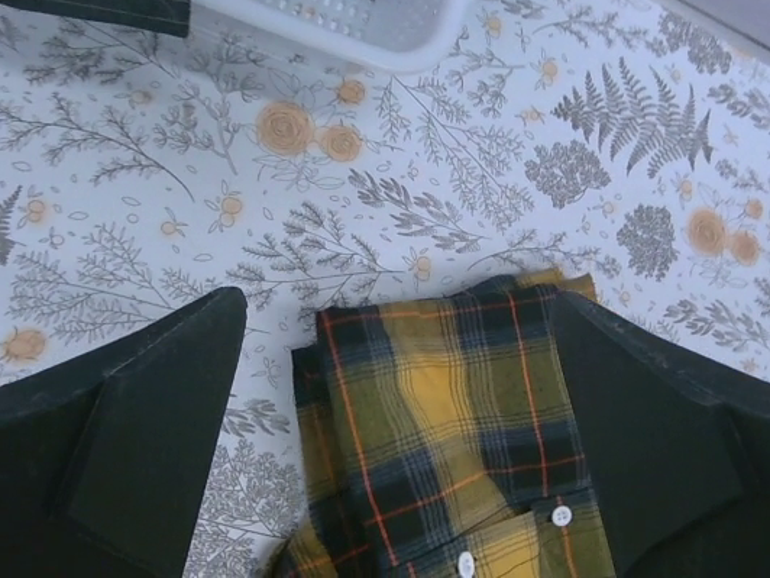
<question>How far is the plaid cloth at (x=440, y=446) in front of your fingers, counting only the direction they point? Answer in centimetres.</question>
<answer>about 2.9cm</answer>
<question>what's the side-to-side gap from the fingers to the white perforated plastic basket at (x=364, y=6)
Answer in centimetres.</question>
<answer>2.9cm left</answer>
<question>For alignment with the white button at (x=563, y=513), is a left correction of the hand required? (yes/no)</question>
<answer>no</answer>
<question>How far ahead of the fingertips, along the gripper's axis, is the white perforated plastic basket? Answer in centimetres.</question>
<answer>about 31.4cm</answer>
